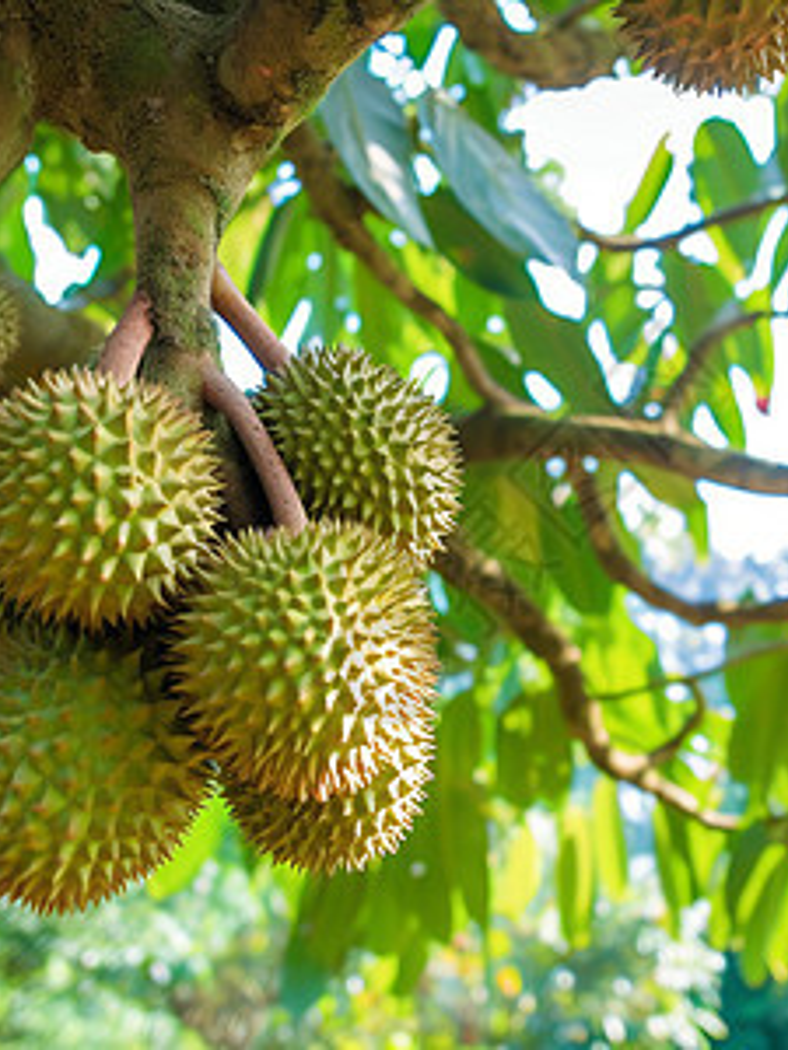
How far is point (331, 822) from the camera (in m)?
0.854
